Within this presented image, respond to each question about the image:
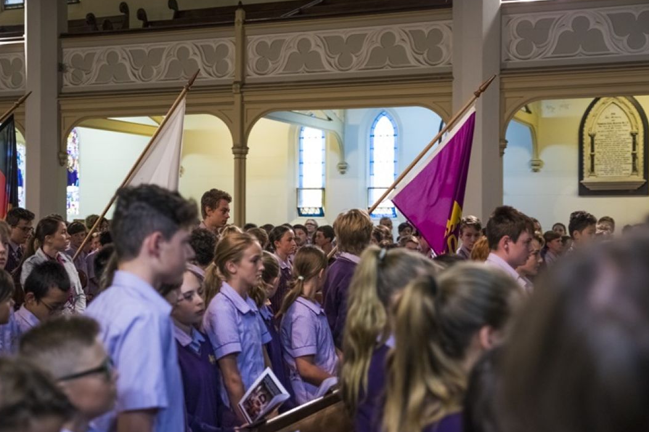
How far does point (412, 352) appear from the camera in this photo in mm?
2152

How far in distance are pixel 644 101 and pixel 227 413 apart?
13.9 m

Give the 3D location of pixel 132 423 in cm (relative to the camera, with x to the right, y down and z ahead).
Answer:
(-55, 60, 261)

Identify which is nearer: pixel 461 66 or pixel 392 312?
pixel 392 312

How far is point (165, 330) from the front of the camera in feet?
8.89

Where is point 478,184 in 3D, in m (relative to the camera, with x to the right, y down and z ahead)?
(2.11, -0.43, 12.40)

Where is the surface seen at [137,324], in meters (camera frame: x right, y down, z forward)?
(-0.55, 0.32, 2.65)

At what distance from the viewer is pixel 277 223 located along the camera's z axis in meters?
20.5

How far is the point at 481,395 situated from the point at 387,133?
18.0 m

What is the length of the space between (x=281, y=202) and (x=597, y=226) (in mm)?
10286

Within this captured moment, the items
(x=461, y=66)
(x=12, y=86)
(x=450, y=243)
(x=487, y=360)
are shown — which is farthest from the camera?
(x=12, y=86)

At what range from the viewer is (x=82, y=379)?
2435 millimetres

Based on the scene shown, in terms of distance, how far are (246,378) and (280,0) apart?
624 inches

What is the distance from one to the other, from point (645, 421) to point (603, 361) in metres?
0.07

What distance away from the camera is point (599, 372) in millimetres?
894

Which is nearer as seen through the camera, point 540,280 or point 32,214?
point 540,280

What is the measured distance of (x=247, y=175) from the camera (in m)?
21.0

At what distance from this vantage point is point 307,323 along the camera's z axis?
17.5ft

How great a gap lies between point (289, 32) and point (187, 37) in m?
1.77

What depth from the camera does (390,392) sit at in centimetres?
221

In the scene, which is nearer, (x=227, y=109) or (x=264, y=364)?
(x=264, y=364)

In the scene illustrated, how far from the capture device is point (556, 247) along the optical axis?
9575 mm

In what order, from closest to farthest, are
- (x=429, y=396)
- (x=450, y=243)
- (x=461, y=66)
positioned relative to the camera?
(x=429, y=396) → (x=450, y=243) → (x=461, y=66)
